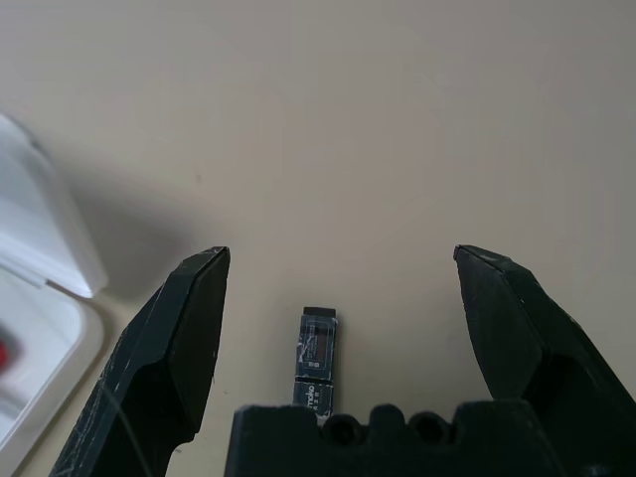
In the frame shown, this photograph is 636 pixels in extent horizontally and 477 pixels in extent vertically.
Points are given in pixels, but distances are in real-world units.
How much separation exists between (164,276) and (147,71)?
0.141 m

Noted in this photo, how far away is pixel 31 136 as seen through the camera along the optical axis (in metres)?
0.223

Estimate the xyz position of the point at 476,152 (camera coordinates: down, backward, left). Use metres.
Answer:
(-0.050, -0.224, -0.094)

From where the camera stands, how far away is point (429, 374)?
0.169 meters

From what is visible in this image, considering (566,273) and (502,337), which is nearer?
(502,337)

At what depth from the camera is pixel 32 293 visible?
0.176 meters

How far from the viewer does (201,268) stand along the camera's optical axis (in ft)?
0.329

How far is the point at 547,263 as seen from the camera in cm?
19.3

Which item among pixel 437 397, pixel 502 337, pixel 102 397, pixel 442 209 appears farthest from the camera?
pixel 442 209

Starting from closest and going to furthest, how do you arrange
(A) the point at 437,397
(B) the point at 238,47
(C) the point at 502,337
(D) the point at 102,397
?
(D) the point at 102,397
(C) the point at 502,337
(A) the point at 437,397
(B) the point at 238,47

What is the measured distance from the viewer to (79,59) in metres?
0.252

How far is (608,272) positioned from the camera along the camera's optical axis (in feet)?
0.627

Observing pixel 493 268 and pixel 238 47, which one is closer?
pixel 493 268

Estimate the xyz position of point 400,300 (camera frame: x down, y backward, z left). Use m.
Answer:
(0.029, -0.184, -0.042)

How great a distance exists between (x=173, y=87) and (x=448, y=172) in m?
0.173

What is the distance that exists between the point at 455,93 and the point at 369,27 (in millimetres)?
81

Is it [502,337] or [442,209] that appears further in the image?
[442,209]

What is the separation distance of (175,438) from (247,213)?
13.4 centimetres

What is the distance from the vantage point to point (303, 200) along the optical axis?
208 millimetres

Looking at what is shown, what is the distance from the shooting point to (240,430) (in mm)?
61

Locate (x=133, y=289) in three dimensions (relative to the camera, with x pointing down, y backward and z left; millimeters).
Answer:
(24, -187, 85)

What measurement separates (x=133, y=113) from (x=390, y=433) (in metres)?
0.233
